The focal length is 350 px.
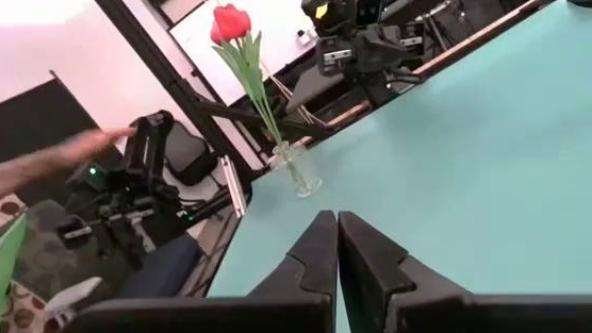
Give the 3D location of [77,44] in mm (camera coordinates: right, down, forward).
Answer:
(-1914, -1073, 3077)

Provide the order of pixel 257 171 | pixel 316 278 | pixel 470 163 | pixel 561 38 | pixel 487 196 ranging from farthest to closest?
pixel 257 171 → pixel 561 38 → pixel 470 163 → pixel 487 196 → pixel 316 278

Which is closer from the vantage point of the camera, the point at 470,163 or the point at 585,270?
the point at 585,270

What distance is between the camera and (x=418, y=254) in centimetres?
33.2

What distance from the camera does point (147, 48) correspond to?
72.0 centimetres

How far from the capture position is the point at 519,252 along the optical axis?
0.267m

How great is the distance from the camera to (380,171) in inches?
20.36

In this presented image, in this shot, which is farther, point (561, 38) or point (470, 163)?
point (561, 38)

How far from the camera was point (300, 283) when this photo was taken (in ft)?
0.204

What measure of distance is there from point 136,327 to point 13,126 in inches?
108.88

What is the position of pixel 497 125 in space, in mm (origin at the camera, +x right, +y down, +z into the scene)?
(259, -53, 429)

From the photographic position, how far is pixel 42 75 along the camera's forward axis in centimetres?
284.9

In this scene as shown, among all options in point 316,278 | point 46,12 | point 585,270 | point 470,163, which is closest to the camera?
point 316,278

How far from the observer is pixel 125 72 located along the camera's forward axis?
3326mm

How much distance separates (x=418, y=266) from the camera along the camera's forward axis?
6.8 cm

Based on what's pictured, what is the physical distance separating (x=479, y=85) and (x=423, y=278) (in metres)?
0.582

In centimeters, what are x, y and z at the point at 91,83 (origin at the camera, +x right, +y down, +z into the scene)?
(-181.7, -73.8, 311.9)

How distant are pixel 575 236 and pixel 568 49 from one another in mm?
365

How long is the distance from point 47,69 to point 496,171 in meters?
3.478

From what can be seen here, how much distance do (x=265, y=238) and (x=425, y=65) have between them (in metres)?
0.548

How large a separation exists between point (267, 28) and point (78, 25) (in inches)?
65.98

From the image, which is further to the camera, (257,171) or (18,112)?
(18,112)

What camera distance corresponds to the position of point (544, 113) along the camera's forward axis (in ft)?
1.283
